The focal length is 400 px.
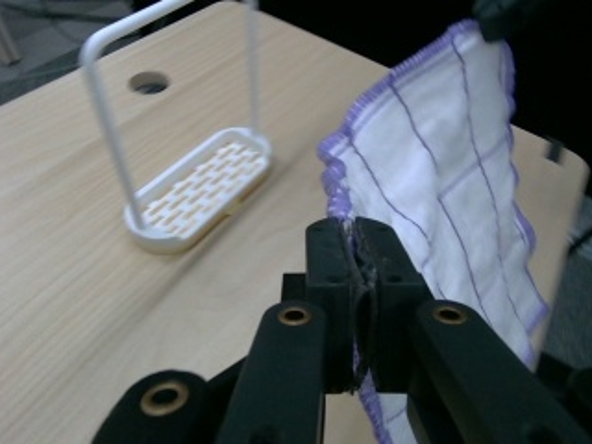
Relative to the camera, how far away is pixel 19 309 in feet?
1.047

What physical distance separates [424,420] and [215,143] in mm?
388

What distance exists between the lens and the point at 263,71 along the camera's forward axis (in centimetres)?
54.7

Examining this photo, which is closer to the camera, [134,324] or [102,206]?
[134,324]

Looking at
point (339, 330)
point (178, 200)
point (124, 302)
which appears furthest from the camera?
point (178, 200)

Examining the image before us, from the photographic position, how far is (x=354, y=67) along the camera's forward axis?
57.5cm

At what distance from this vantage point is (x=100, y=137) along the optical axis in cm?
44.1

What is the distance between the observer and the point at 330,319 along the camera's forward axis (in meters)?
0.079

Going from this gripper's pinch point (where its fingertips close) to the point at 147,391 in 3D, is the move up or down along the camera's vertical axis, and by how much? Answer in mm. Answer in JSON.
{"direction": "down", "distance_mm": 17}

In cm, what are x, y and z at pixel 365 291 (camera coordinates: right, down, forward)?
(1.5, 1.5, 8.4)

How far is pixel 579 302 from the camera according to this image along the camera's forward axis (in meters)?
1.065

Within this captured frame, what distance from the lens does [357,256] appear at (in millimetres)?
95

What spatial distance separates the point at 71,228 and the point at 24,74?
143.8 cm

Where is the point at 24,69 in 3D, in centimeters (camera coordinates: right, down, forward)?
(-97.6, -55.1, 148.5)

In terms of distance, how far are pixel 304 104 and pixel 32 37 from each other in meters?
1.613

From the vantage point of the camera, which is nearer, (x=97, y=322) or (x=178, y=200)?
(x=97, y=322)

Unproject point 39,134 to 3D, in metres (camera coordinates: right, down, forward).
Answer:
(-0.272, -0.093, 0.437)

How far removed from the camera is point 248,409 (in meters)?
0.052

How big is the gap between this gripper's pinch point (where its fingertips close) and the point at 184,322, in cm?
24.6

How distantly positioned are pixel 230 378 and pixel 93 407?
26.8 centimetres

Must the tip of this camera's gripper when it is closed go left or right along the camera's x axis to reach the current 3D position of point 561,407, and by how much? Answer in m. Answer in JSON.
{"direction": "right", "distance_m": 0.019}

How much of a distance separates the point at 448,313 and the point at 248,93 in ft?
1.595

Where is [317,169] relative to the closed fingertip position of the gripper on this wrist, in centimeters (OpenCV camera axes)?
(0.9, -6.6, 32.9)

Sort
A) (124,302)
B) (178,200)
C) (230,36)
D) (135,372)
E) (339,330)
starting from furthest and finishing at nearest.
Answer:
1. (230,36)
2. (178,200)
3. (124,302)
4. (135,372)
5. (339,330)

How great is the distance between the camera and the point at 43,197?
38.7 cm

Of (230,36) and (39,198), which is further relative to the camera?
(230,36)
